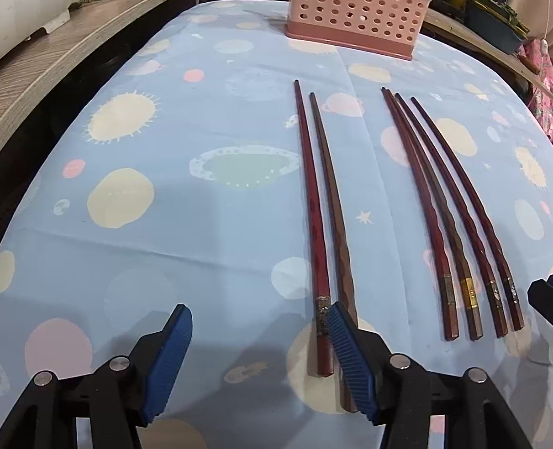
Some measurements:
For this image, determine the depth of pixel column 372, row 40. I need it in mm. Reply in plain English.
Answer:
The camera is separated from pixel column 372, row 40 by 306 mm.
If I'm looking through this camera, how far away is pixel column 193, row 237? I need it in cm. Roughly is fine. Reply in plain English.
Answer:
Pixel column 193, row 237 lies at roughly 15 cm from the camera.
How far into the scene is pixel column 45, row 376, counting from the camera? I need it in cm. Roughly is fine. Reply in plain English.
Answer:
From the lens, pixel column 45, row 376 is about 5 cm away.
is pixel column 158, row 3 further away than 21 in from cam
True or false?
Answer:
False
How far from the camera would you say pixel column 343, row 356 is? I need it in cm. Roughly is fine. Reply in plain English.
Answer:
Relative to the camera, pixel column 343, row 356 sits at a depth of 10 cm.
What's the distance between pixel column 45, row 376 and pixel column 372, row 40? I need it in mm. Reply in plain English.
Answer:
Measured in 3D, the distance from pixel column 45, row 376 to pixel column 372, row 40 is 439 mm.
